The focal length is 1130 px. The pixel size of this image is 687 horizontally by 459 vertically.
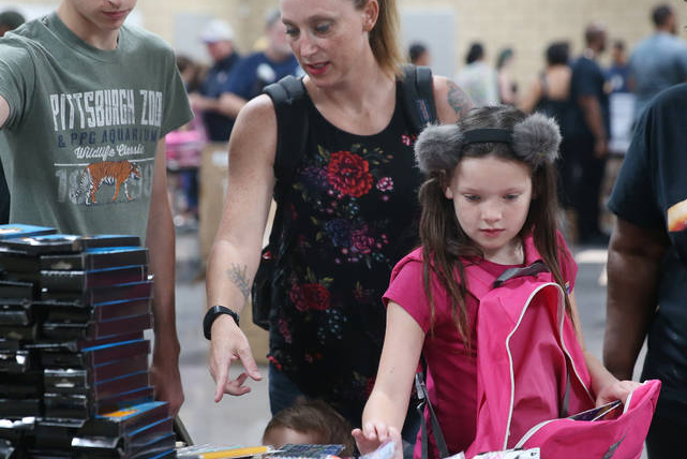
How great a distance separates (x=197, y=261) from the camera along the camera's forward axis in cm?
990

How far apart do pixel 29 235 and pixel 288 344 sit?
0.94 metres

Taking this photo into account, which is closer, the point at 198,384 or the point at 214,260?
the point at 214,260

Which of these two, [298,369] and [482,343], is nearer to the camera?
[482,343]

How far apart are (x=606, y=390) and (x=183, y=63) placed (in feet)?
32.0

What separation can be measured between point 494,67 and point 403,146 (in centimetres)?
1190

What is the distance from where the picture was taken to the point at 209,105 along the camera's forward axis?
9845 millimetres

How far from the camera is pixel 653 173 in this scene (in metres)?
2.53

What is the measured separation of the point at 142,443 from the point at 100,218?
28.8 inches

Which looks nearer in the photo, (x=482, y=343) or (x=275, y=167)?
(x=482, y=343)

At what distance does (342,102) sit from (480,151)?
52 centimetres

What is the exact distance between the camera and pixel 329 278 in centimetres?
249

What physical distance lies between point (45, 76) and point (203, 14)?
12.4m

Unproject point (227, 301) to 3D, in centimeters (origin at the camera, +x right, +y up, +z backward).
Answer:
(-24, -15, -231)

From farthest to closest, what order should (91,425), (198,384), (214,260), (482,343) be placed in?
(198,384) → (214,260) → (482,343) → (91,425)

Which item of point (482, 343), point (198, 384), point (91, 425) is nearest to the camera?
point (91, 425)

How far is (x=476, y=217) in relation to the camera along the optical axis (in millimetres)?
2071

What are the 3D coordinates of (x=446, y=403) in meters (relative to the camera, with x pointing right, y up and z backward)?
(0.19, -0.33, -2.14)

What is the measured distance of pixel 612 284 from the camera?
2623mm

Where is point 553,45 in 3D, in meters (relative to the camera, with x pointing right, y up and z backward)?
(2.04, 1.78, -10.95)

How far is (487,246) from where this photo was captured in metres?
2.12

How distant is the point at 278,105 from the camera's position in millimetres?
2471

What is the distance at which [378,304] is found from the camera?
2486 millimetres
